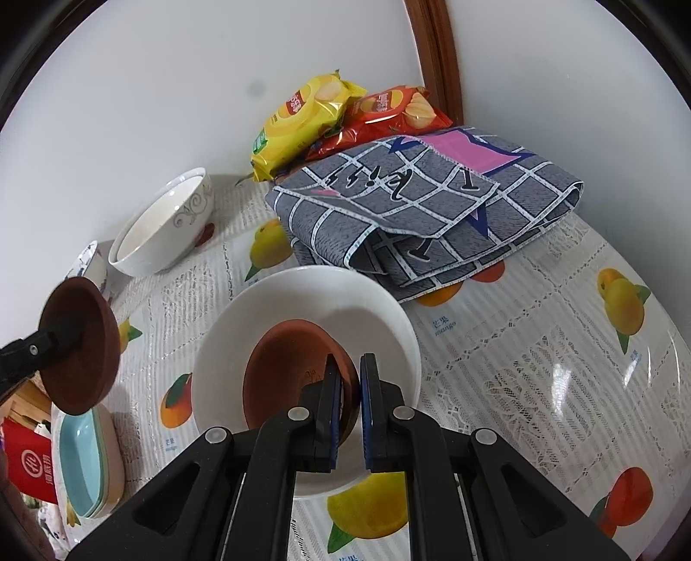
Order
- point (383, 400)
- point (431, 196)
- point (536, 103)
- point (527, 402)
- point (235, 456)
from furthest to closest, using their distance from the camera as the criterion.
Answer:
point (536, 103)
point (431, 196)
point (527, 402)
point (383, 400)
point (235, 456)

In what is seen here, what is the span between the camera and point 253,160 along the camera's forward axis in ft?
1.013

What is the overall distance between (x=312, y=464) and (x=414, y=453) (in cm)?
2.9

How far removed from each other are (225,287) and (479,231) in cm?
24.0

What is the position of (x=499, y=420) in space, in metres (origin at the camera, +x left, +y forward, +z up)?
(-0.088, 0.127, -0.075)

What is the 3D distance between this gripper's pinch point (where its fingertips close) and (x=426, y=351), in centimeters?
6.0

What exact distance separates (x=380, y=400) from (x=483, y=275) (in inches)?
5.66

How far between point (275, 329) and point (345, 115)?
12.57 inches

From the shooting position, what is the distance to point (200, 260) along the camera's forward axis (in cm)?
27.6

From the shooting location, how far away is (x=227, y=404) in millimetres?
129

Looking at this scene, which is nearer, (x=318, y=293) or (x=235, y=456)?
(x=235, y=456)

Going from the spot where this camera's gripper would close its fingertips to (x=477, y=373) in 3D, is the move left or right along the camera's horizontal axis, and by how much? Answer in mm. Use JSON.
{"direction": "right", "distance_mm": 78}

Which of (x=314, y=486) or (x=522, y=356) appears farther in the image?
(x=522, y=356)

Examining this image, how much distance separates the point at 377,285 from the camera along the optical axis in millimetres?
132

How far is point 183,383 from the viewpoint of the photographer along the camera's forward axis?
0.633 ft

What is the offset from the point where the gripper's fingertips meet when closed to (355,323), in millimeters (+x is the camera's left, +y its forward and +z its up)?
(-1, 19, 20)

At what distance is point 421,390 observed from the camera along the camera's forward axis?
0.153 meters

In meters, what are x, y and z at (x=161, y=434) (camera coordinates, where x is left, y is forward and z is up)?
(0.170, 0.167, -0.125)

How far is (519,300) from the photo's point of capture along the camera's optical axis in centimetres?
16.6

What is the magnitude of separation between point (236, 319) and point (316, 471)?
108mm

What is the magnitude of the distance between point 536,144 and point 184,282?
540mm

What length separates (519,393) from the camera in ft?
0.433

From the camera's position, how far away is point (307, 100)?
0.269 m

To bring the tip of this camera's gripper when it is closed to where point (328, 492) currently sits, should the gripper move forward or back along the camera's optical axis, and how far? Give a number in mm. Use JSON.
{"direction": "back", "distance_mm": 47}

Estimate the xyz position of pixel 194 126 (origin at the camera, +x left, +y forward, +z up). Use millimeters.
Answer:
(253, 309, 271)

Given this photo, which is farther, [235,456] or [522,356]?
[522,356]

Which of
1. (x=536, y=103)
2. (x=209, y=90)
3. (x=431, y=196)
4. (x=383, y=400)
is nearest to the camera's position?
(x=383, y=400)
